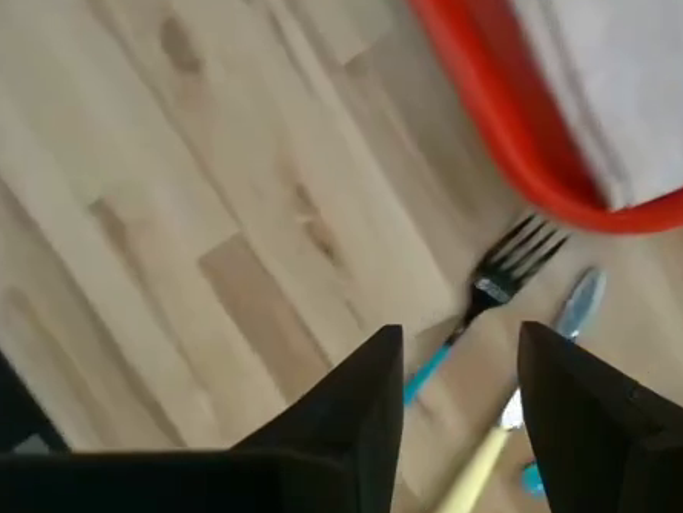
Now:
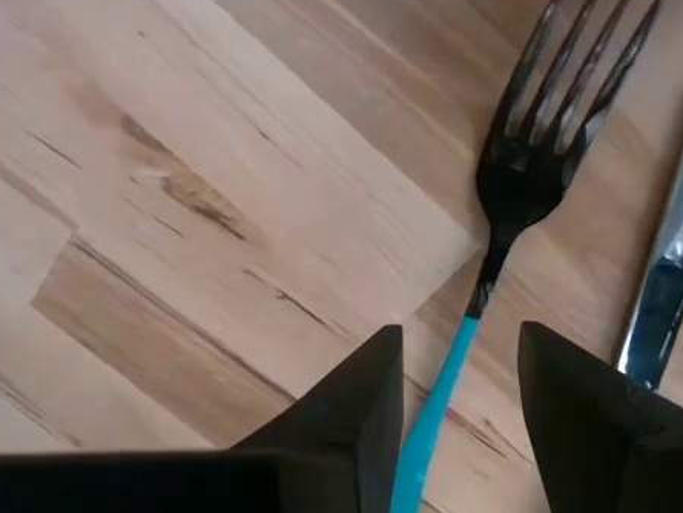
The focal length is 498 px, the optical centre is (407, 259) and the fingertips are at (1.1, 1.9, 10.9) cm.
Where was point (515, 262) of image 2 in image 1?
[477, 324]
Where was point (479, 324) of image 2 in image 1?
[450, 350]
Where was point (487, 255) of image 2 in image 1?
[464, 316]
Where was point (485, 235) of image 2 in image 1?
[467, 306]
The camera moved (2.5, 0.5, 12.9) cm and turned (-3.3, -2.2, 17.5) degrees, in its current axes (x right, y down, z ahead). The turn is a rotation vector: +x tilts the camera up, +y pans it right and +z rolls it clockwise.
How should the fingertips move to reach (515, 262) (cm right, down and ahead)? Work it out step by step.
Same point in image 1: (477, 324)
Lens distortion: small
Corrected for the turn = (477, 324) rotated by (3.3, 2.2, -17.5) degrees = (508, 269)
Shift in x = 508 - 515 = -7 px, too small to triangulate
Estimated depth: about 14.9 cm
Right of the camera = (x - centre x) * depth / focal length = (515 - 407) * 14.9 / 498 = 3.2 cm
Down from the camera = (y - centre y) * depth / focal length = (262 - 259) * 14.9 / 498 = 0.1 cm
From the fingertips = (right, down, depth) - fingertips = (3.2, 0.1, 14.9) - (1.1, 1.9, 10.9) = (2.1, -1.8, 4.0) cm
Between the fingers? no
